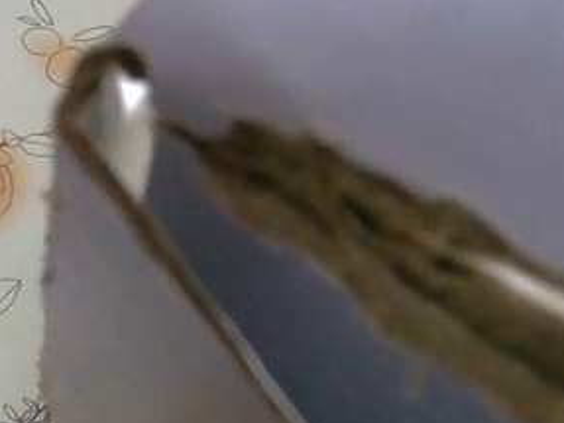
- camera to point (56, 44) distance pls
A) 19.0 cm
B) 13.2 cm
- A
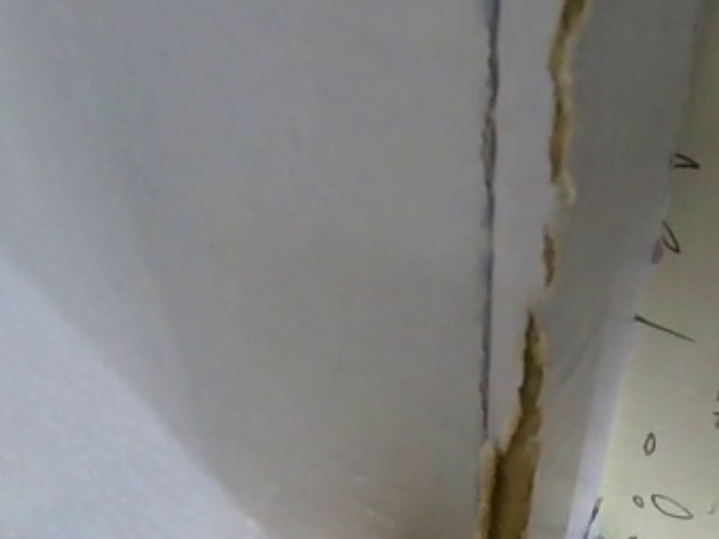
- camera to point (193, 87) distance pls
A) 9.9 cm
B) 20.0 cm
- A
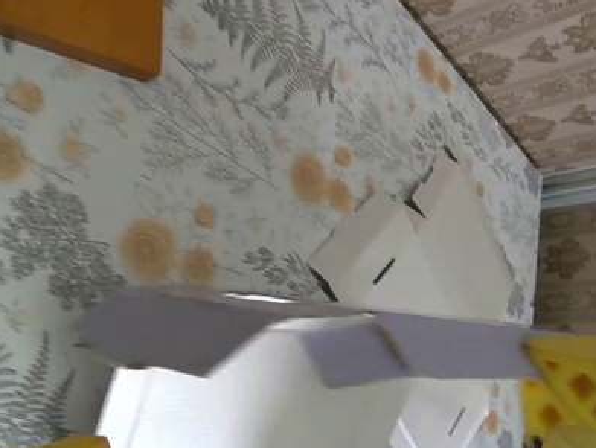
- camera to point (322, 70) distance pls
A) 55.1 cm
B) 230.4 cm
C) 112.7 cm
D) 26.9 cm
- A
